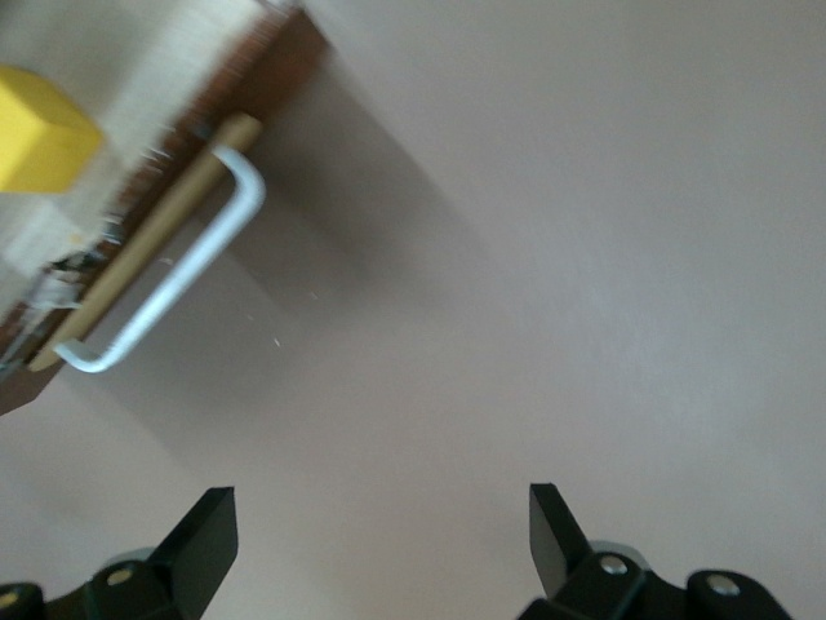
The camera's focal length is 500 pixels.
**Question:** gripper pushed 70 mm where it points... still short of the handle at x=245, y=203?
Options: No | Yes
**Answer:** Yes

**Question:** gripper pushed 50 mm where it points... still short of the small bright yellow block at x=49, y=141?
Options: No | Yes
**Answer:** Yes

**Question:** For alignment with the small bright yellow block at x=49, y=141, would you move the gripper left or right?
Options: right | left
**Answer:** left

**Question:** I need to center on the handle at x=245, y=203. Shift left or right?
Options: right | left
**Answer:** left

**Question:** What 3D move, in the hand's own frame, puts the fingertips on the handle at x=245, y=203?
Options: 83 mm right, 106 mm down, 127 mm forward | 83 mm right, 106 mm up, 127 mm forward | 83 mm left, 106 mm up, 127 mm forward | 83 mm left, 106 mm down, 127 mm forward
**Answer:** 83 mm left, 106 mm up, 127 mm forward

